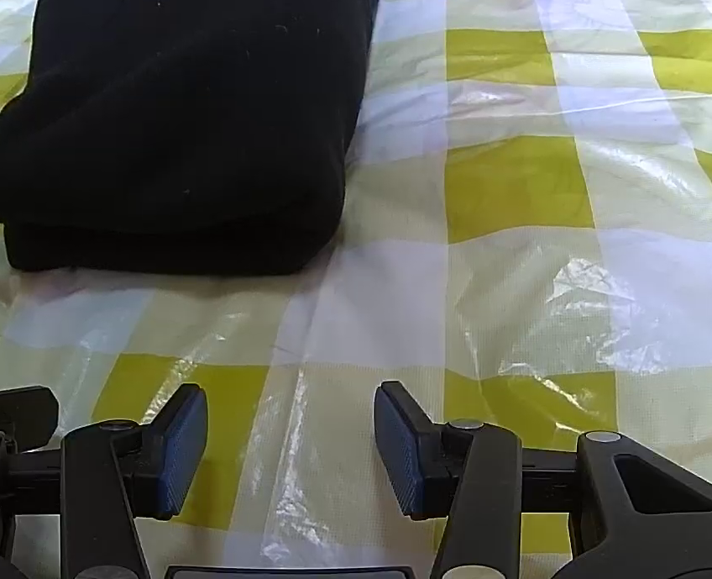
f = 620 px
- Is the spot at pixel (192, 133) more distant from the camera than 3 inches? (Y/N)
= Y
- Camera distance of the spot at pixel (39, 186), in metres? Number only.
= 0.203
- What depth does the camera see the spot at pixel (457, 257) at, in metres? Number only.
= 0.212
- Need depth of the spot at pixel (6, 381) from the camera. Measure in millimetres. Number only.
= 195
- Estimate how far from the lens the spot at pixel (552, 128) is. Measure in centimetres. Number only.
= 25.1
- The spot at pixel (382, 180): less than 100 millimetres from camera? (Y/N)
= N
